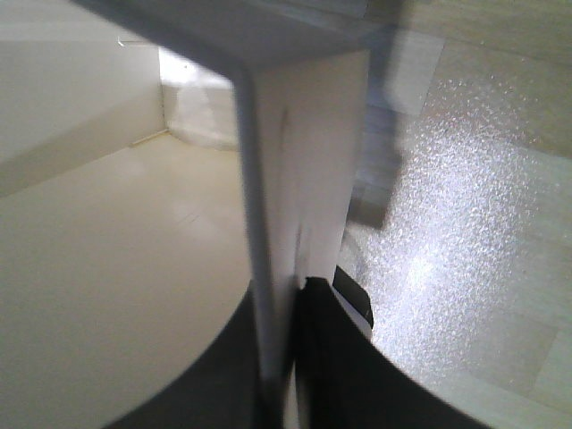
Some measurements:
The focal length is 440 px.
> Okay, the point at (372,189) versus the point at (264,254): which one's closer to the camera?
Pretty sure it's the point at (264,254).
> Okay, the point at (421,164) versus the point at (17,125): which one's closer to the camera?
Pretty sure it's the point at (17,125).
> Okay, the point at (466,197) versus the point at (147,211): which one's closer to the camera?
Pretty sure it's the point at (147,211).
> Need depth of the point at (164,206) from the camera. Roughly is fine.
Looks like 40 centimeters.
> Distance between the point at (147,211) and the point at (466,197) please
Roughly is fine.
The distance is about 46 centimeters.
